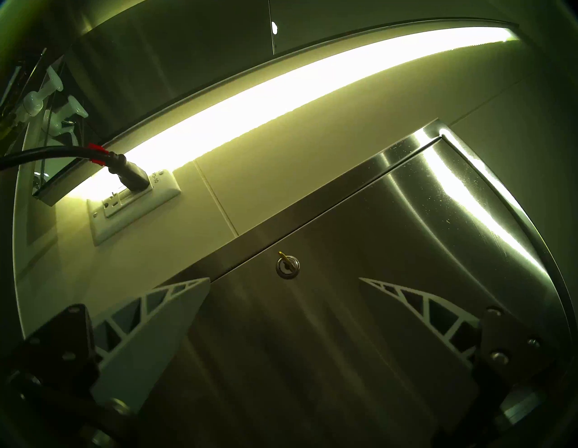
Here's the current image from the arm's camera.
**Question:** In the actual world, the round lock at (287,267) is how far from pixel (130,184)?
Options: 198 mm | 385 mm
**Answer:** 198 mm

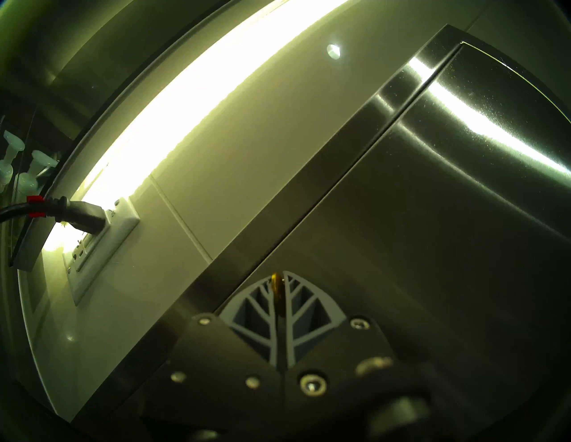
**Question:** In the actual world, pixel (414,116) is how far from pixel (432,203)?
Options: 63 mm | 24 mm | 103 mm | 39 mm
**Answer:** 63 mm

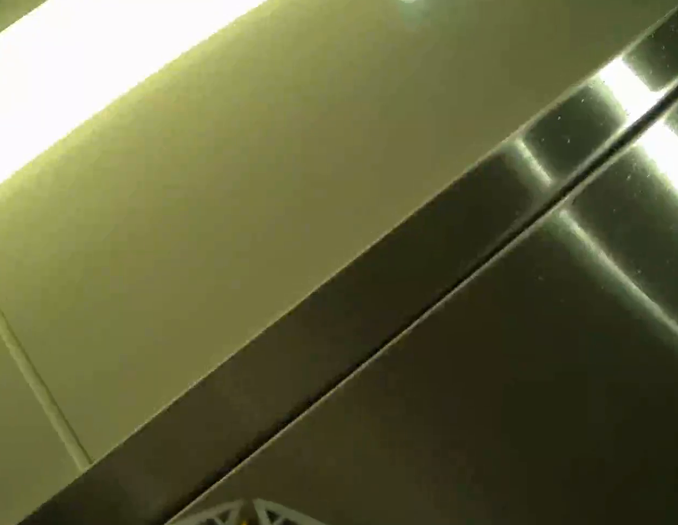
**Question:** In the actual world, pixel (221,356) is how far from pixel (93,284)?
Options: 220 mm | 53 mm | 447 mm | 109 mm
**Answer:** 53 mm

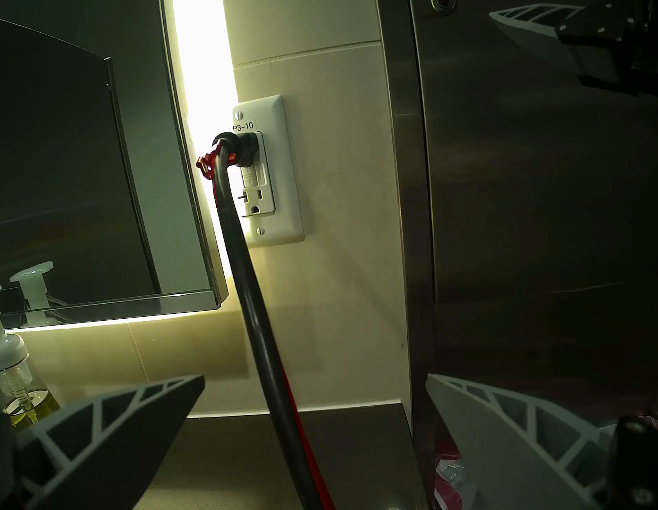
**Question:** In the actual world, the white wall outlet plate at (267,174) is how far from the counter at (236,509)?
Options: 180 mm | 118 mm | 275 mm | 78 mm
**Answer:** 275 mm

